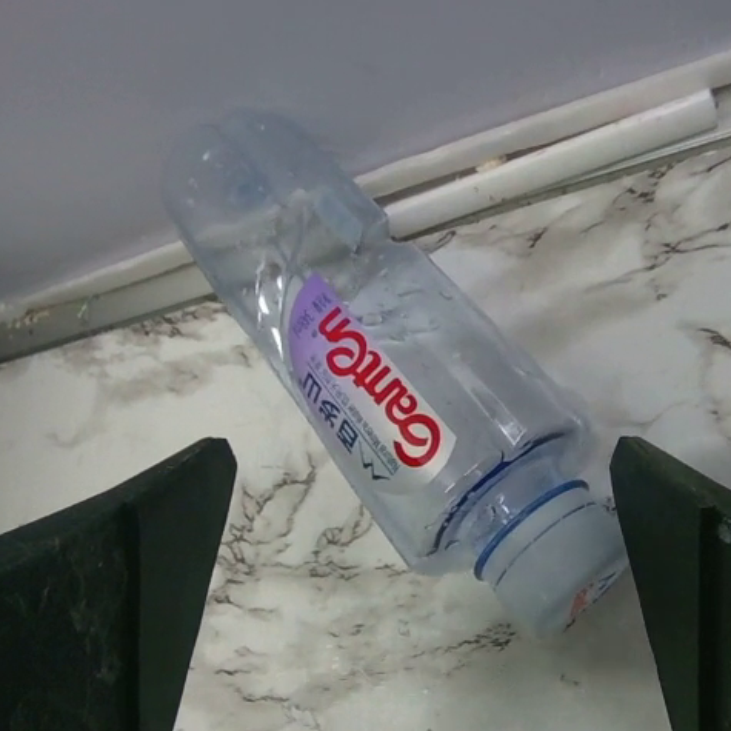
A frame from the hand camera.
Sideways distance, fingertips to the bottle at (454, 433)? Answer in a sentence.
Relative to the jaws, the side-to-side position of the bottle is 0.3 inches right.

